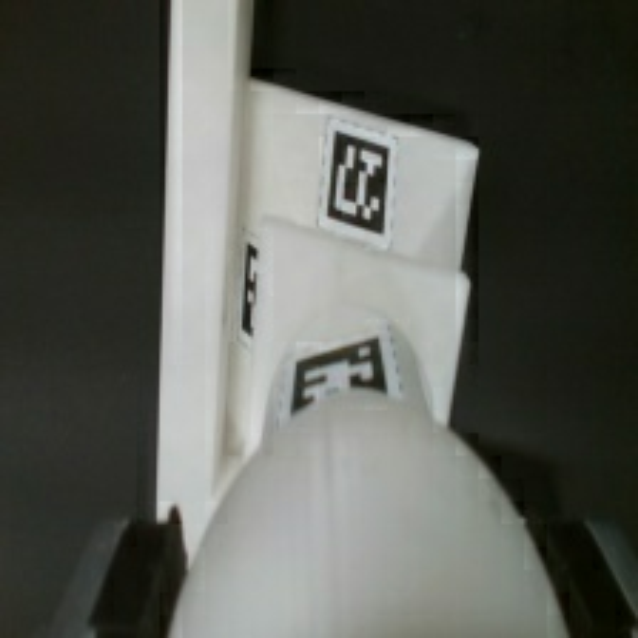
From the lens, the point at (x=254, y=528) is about 2.2 inches away.
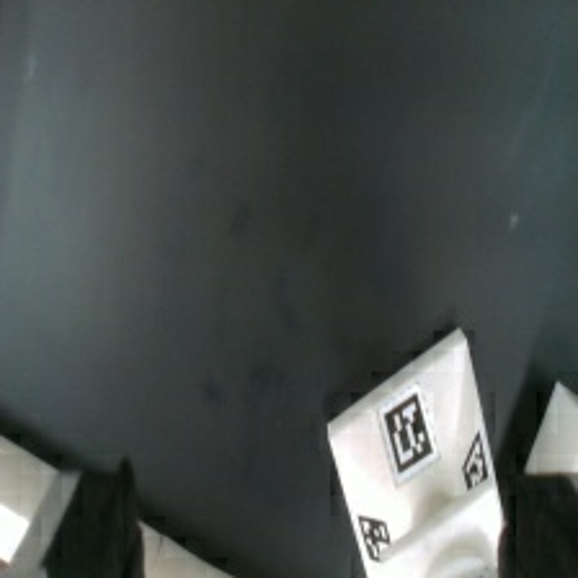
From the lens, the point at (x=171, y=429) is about 9.9 inches away.
